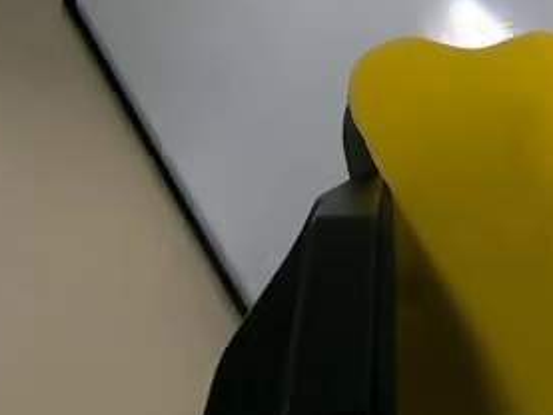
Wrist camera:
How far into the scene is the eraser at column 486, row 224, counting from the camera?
9.3 centimeters
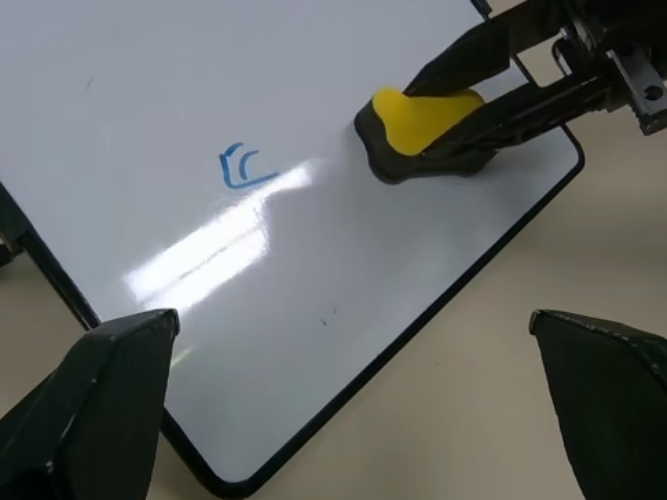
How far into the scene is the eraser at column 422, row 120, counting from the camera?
23.8 centimeters
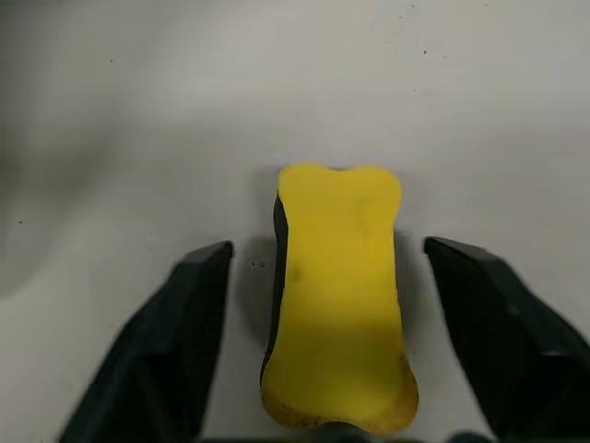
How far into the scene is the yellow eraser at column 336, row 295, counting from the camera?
9.3 centimeters
